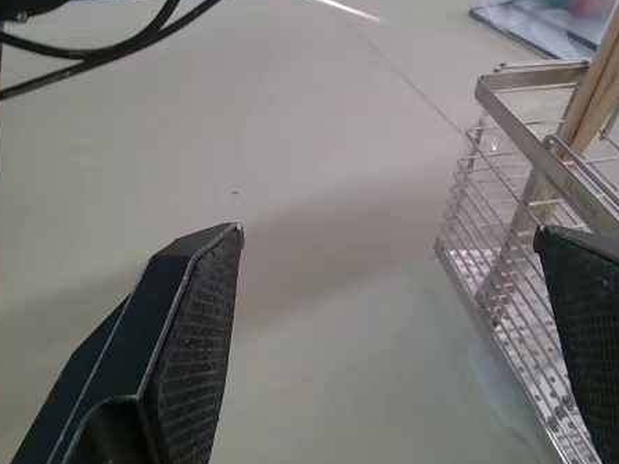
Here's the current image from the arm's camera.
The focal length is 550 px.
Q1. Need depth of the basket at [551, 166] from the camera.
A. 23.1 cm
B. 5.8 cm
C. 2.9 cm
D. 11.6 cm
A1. A. 23.1 cm

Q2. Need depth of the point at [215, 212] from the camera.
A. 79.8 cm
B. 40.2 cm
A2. B. 40.2 cm

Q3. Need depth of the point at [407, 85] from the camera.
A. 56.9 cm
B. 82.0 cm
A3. A. 56.9 cm

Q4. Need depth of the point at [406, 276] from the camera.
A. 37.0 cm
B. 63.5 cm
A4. A. 37.0 cm

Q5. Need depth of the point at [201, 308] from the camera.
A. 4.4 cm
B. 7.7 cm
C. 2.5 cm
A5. B. 7.7 cm

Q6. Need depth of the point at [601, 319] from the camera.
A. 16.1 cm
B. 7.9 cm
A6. B. 7.9 cm

